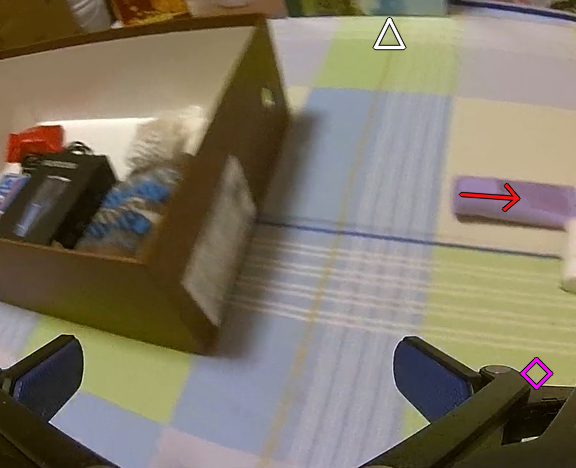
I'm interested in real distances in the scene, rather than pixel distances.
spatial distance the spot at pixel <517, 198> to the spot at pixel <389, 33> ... 28.5 centimetres.
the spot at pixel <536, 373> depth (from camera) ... 26.7 centimetres.
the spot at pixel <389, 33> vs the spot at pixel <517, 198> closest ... The spot at pixel <517, 198>.
